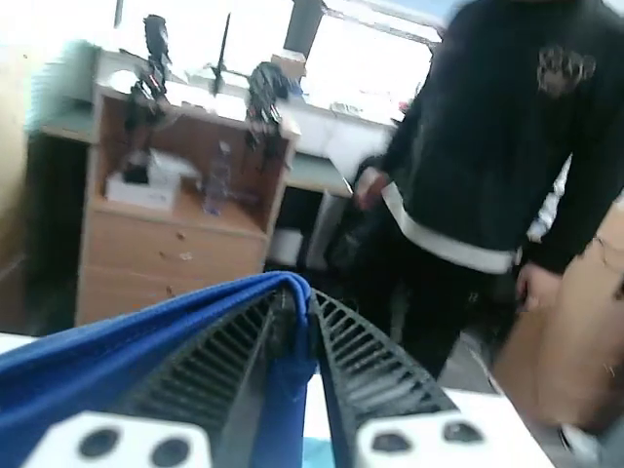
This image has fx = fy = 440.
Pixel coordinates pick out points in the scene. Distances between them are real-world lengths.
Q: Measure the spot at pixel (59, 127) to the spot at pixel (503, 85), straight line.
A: 1.50 m.
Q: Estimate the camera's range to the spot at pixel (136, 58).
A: 2.09 m.
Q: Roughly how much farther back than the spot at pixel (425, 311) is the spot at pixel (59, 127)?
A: 0.46 m.
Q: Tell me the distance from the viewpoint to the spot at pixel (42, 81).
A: 1.56 m.
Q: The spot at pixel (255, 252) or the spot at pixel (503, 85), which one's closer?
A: The spot at pixel (503, 85).
